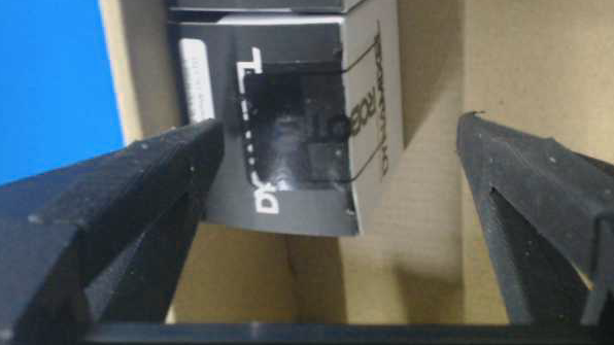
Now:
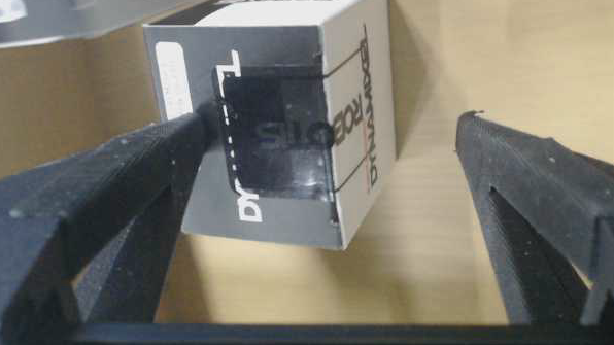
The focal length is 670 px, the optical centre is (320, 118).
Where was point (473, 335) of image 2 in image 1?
on the gripper
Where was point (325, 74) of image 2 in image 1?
moved
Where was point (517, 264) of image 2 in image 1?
on the gripper
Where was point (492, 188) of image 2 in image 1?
on the gripper
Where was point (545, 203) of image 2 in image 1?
on the gripper
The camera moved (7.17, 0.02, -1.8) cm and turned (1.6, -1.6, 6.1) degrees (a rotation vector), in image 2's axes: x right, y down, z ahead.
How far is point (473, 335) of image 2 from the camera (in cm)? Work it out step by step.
In image 1: it moves with the camera, so can't triangulate
Depth by eye ≈ 7.6 cm
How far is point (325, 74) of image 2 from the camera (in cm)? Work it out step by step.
In image 1: it moved, so can't triangulate
Depth by eye ≈ 16.1 cm
